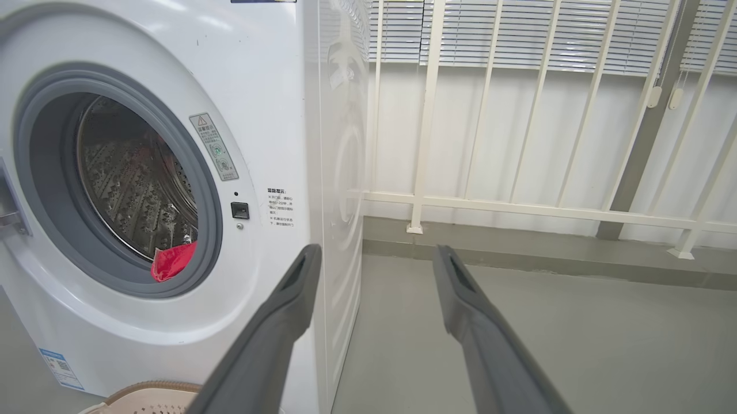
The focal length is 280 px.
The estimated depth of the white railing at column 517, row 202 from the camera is 118.2 cm.
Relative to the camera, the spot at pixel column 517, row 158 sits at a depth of 118.0 cm.
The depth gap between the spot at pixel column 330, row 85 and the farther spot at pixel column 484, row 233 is 92.2 cm.
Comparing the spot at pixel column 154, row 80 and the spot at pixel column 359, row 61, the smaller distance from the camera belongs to the spot at pixel column 154, row 80.
